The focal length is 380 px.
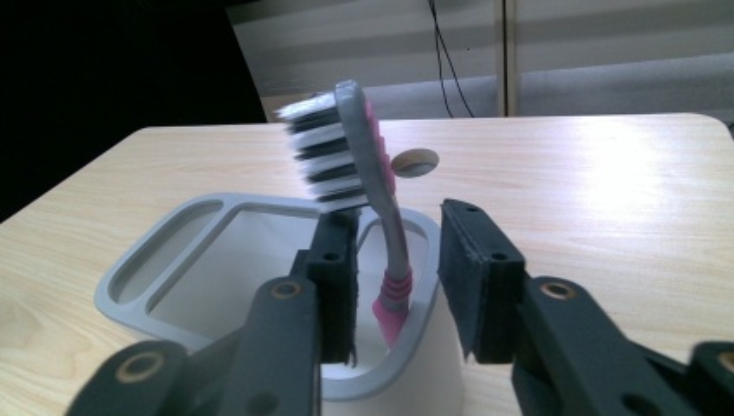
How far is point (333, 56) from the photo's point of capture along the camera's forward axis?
151.7 cm

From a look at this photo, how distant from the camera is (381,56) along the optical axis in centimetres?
144.1

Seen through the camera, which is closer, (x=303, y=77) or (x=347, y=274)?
(x=347, y=274)

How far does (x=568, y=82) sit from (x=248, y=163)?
1382mm

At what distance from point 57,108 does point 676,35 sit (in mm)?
1913

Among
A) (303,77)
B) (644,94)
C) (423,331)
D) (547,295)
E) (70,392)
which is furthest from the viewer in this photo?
(303,77)

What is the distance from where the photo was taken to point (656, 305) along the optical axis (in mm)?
210

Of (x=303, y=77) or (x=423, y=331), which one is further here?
(x=303, y=77)

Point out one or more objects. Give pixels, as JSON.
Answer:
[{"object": "grey holder", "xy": [173, 252]}]

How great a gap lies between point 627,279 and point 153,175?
1.760ft

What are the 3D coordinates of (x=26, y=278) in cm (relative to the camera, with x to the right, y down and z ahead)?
(-36.2, 7.5, 39.9)

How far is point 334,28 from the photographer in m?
1.43

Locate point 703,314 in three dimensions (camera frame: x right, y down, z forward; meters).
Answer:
(0.182, 0.058, 0.201)

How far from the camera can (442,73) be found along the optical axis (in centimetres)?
140.4

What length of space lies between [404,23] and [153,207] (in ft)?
3.80

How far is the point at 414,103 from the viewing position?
153.6cm

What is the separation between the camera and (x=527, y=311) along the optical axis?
2.65 inches

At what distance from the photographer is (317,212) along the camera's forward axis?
6.78 inches
